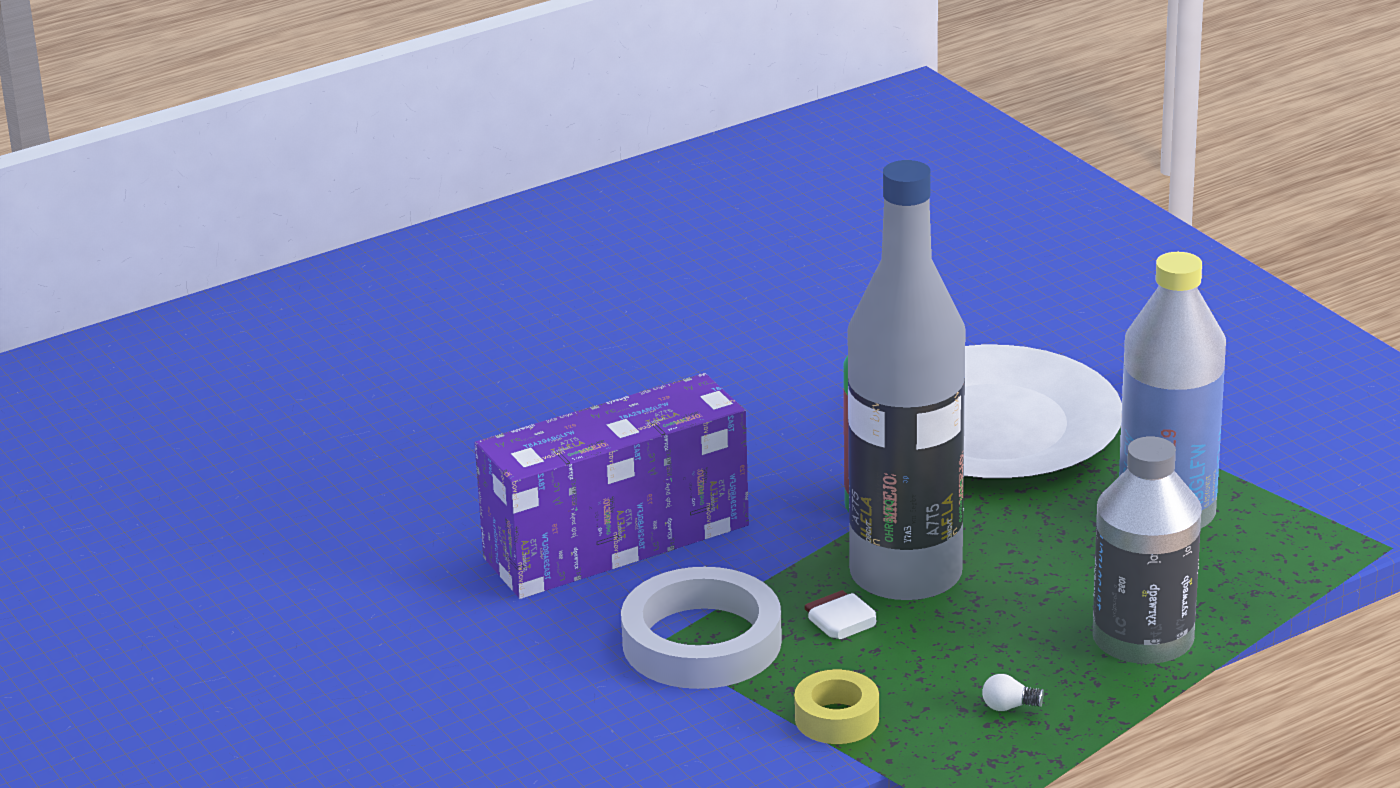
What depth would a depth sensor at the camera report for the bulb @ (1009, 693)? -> 2.11 meters.
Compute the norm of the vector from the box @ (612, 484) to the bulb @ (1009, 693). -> 0.31 meters.
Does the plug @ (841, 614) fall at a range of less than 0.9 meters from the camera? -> No.
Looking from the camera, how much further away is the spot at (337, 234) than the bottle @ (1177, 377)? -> 0.45 meters.
